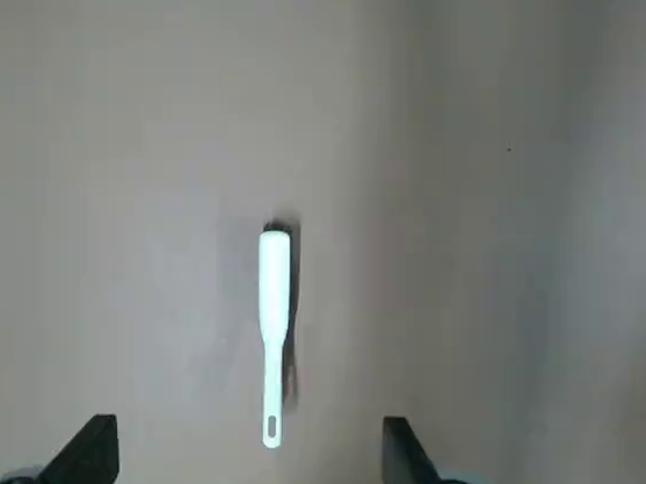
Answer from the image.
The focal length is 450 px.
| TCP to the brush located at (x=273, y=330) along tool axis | 418 millimetres |
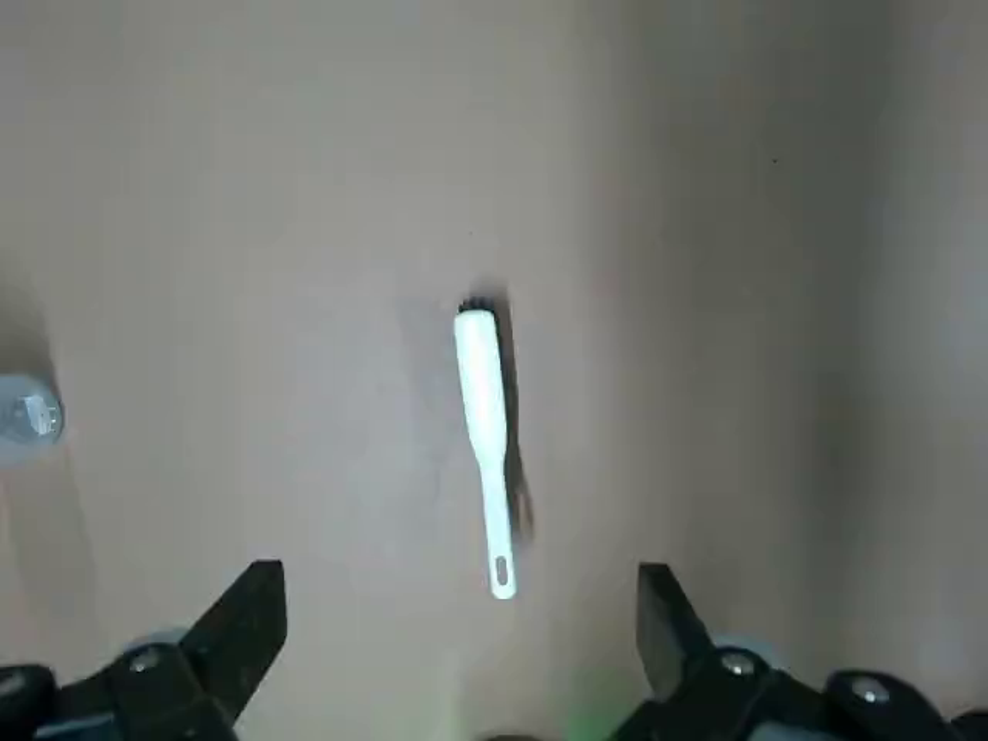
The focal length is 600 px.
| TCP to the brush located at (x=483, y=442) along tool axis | 415 millimetres |
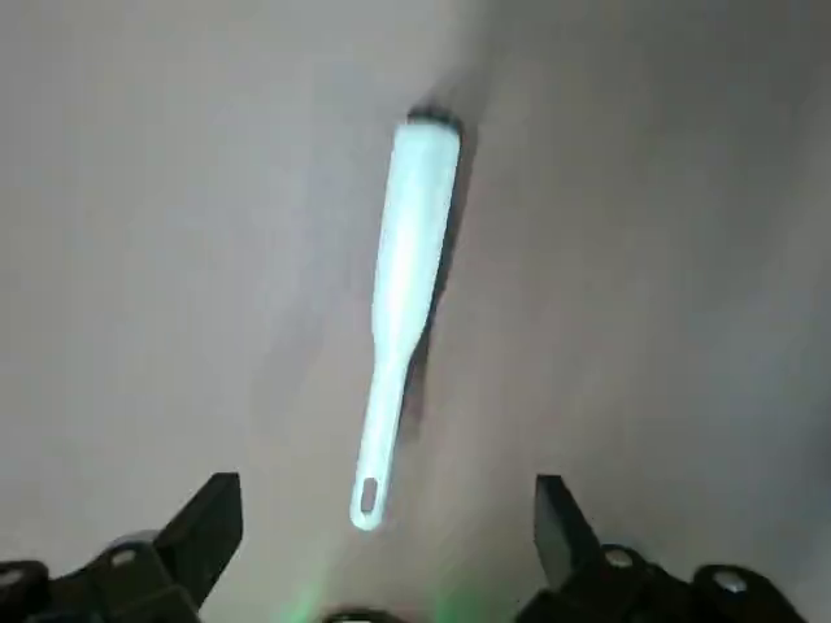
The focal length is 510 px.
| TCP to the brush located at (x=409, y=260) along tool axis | 171 millimetres |
